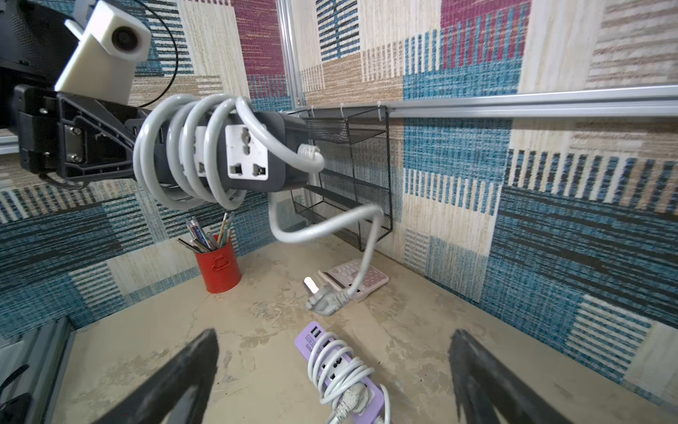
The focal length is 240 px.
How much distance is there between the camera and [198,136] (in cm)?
16.6

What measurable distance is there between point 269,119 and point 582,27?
1.371ft

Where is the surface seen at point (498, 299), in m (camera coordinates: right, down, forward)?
(0.339, 0.174, 0.493)

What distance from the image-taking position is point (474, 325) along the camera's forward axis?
47.1 cm

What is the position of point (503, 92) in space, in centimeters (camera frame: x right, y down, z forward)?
(27.3, -17.9, 38.8)

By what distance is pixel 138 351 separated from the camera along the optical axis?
1.613 ft

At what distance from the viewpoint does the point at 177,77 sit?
2.036 ft

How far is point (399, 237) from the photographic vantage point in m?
0.662

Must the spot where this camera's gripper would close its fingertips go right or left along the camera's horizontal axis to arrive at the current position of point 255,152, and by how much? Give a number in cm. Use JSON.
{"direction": "left", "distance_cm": 5.5}

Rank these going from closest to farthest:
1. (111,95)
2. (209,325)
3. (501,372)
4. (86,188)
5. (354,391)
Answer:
(501,372) < (111,95) < (354,391) < (209,325) < (86,188)

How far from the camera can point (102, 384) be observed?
1.434 ft

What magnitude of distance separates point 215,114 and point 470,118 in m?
0.446

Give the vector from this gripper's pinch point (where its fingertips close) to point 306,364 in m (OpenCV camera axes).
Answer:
(-0.053, 0.212, 0.340)

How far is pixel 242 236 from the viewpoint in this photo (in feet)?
2.755

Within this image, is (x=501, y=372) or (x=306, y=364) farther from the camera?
(x=306, y=364)

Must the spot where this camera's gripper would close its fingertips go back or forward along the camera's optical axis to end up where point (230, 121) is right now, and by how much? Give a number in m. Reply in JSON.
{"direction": "forward", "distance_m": 0.067}

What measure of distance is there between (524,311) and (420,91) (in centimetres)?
45.4

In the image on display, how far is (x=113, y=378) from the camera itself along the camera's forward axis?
0.444 meters

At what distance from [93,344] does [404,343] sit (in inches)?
26.09

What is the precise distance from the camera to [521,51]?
35.3 cm

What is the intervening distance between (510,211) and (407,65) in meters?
0.335

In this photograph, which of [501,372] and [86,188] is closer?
[501,372]

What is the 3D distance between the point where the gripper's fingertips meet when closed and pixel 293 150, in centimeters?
12.2

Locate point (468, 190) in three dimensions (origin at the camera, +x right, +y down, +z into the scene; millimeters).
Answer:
(271, -37, 486)

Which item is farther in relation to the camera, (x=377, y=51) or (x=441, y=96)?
(x=377, y=51)

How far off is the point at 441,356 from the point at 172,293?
2.195 ft

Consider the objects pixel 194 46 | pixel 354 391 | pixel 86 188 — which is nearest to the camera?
pixel 354 391
